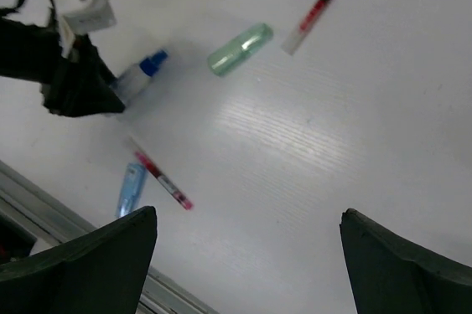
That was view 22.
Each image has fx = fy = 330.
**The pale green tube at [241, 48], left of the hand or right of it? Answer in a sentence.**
To reach the pale green tube at [241, 48], the hand has to go left.

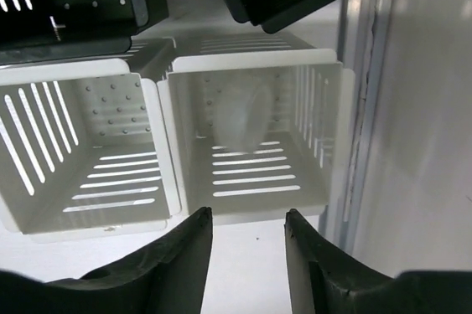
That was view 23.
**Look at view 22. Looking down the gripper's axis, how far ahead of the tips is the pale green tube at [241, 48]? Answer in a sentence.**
Depth-wise, along the approach, the pale green tube at [241, 48] lies in front of the fingers by 28.7 cm.

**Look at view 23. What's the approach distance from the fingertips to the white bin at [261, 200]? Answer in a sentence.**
Ignoring sideways offset, the white bin at [261, 200] is ahead of the fingertips along the gripper's pointing direction by 2.4 cm.

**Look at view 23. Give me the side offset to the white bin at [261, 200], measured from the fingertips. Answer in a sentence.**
The off-center distance of the white bin at [261, 200] from the gripper centerline is 0.6 cm right.

